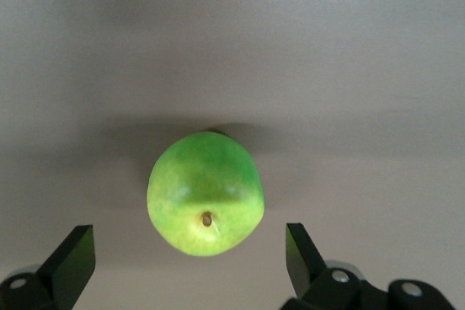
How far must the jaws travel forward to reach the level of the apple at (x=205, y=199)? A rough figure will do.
4 centimeters.
